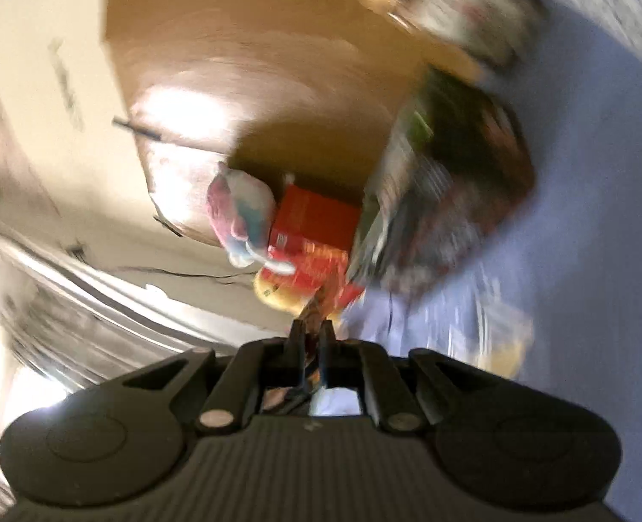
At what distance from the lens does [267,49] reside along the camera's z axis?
348mm

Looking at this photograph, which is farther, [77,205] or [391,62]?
[77,205]

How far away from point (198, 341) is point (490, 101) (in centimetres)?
128.1

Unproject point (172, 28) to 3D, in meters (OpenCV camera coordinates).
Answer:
(-0.205, -0.324, 0.319)

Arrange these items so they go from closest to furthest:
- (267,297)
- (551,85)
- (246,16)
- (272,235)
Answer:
(551,85)
(246,16)
(272,235)
(267,297)

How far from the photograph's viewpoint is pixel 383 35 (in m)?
0.309

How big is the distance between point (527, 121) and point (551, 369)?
17.8 cm

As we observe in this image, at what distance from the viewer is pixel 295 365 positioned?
0.089 meters

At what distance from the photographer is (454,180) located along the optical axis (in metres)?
0.179

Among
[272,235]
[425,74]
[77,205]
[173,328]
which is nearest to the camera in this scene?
[425,74]

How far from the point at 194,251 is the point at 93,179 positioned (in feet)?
1.232

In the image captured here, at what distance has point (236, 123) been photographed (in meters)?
0.472

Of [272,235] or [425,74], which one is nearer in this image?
[425,74]

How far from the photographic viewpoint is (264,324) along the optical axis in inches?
36.38

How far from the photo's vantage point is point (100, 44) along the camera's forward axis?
1.120 ft

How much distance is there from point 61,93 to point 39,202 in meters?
0.682

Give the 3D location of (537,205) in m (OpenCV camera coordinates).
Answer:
(0.138, -0.033, 0.165)

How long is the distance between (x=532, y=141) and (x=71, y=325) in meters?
2.593

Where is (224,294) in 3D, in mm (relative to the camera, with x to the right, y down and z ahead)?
(-291, 103, 929)

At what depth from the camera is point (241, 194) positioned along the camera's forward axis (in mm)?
506

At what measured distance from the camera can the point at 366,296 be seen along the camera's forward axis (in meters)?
0.540

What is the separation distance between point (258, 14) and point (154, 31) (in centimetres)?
16.5

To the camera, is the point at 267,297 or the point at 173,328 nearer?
the point at 267,297
